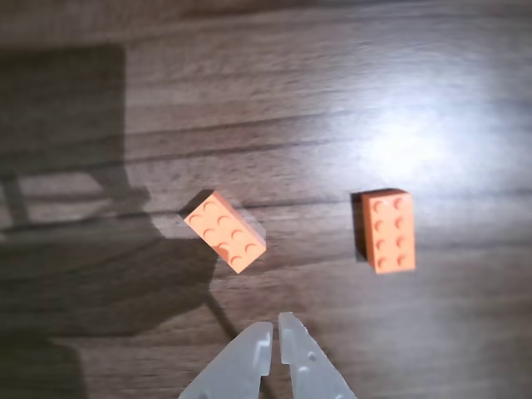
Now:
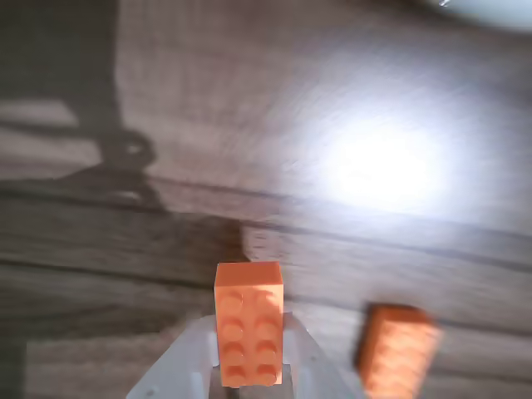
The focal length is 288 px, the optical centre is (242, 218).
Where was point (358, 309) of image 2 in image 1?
[347, 201]
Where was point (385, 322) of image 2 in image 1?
[371, 201]
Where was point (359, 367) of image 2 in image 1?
[365, 254]
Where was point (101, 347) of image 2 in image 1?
[153, 279]
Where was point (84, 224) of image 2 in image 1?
[119, 180]
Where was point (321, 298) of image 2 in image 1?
[313, 199]
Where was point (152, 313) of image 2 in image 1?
[184, 243]
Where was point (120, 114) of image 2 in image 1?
[125, 89]
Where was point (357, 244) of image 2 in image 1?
[327, 144]
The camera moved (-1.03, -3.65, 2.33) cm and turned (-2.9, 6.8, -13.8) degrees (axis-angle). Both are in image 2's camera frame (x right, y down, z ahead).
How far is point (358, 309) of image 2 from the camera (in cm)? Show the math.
Same point in image 1: (347, 201)
Lens distortion: small
With the camera's turn undone = (347, 201) rotated by (2.9, -6.8, 13.8) degrees = (313, 208)
Disparity in y = 208 - 309 = -101 px
Pixels from centre = 208 - 218 = -10 px
Depth = (focal length · move down - pixels from centre · move ahead) / disparity = (288 · (-3.65) - (-10) · 2.33) / (-101) = (-1051.2 - (-23.3)) / (-101) = -1027.9 / (-101) = 10.2 cm
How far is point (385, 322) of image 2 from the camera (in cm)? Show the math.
Same point in image 1: (371, 201)
Lens distortion: small
With the camera's turn undone = (371, 201) rotated by (2.9, -6.8, 13.8) degrees = (334, 214)
Disparity in y = 214 - 322 = -108 px
Pixels from centre = 214 - 218 = -4 px
Depth = (focal length · move down - pixels from centre · move ahead) / disparity = (288 · (-3.65) - (-4) · 2.33) / (-108) = (-1051.2 - (-9.32)) / (-108) = -1041.88 / (-108) = 9.6 cm
